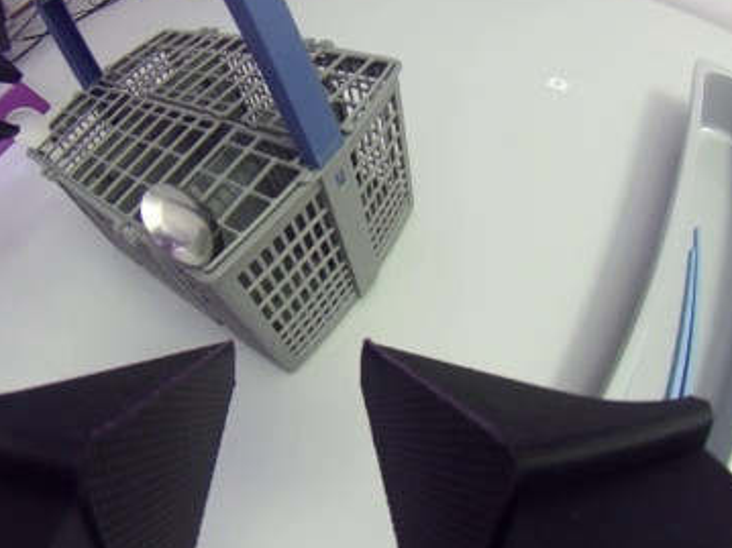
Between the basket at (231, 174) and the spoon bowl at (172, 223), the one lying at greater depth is the basket.
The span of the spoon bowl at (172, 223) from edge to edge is 2.1 cm.
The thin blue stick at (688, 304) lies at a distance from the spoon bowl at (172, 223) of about 29.0 cm.
